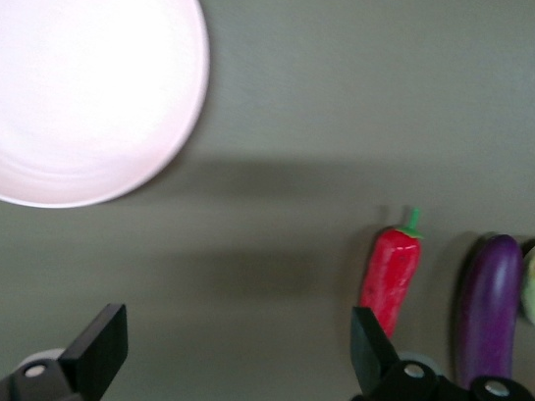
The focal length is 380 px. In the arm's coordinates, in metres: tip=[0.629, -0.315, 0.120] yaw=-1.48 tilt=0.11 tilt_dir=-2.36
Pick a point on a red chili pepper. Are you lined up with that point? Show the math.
Red chili pepper: at (393, 264)
Spot straight below the gripper: (238, 224)
Gap right in the picture ≈ 0.110 m
Gap up in the picture ≈ -0.026 m
Picture right, in the arm's axes = (cos(yaw), sin(yaw)) = (cos(-1.48), sin(-1.48)) = (0.091, -0.996)
Picture up, in the arm's axes = (-sin(yaw), cos(yaw)) = (0.996, 0.091)
Move = gap right · picture right + gap up · picture up = 0.110 · (0.091, -0.996) + (-0.026) · (0.996, 0.091) = (-0.016, -0.112) m
Target = tip + move = (0.629, -0.315) + (-0.016, -0.112) = (0.613, -0.427) m
Length of the move = √((-0.016)² + (-0.112)²) = 0.113 m
Lined up (within 0.02 m)? 0.113 ≥ 0.02, so no
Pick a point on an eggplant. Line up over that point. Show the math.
Eggplant: at (491, 287)
Spot straight below the gripper: (238, 224)
Gap right in the picture ≈ 0.182 m
Gap up in the picture ≈ -0.047 m
Picture right, in the arm's axes = (cos(yaw), sin(yaw)) = (cos(-1.48), sin(-1.48)) = (0.091, -0.996)
Picture up, in the arm's axes = (-sin(yaw), cos(yaw)) = (0.996, 0.091)
Move = gap right · picture right + gap up · picture up = 0.182 · (0.091, -0.996) + (-0.047) · (0.996, 0.091) = (-0.030, -0.186) m
Target = tip + move = (0.629, -0.315) + (-0.030, -0.186) = (0.599, -0.501) m
Length of the move = √((-0.030)² + (-0.186)²) = 0.188 m
Lined up before the move (within 0.02 m)? 0.188 ≥ 0.02, so no
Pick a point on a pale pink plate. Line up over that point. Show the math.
Pale pink plate: at (79, 47)
Spot straight below the gripper: (238, 224)
Gap right in the picture ≈ -0.105 m
Gap up in the picture ≈ 0.130 m
Picture right, in the arm's axes = (cos(yaw), sin(yaw)) = (cos(-1.48), sin(-1.48)) = (0.091, -0.996)
Picture up, in the arm's axes = (-sin(yaw), cos(yaw)) = (0.996, 0.091)
Move = gap right · picture right + gap up · picture up = -0.105 · (0.091, -0.996) + 0.130 · (0.996, 0.091) = (0.120, 0.116) m
Target = tip + move = (0.629, -0.315) + (0.120, 0.116) = (0.749, -0.199) m
Length of the move = √(0.120² + 0.116²) = 0.167 m
Lined up before the move (within 0.02 m)? 0.167 ≥ 0.02, so no
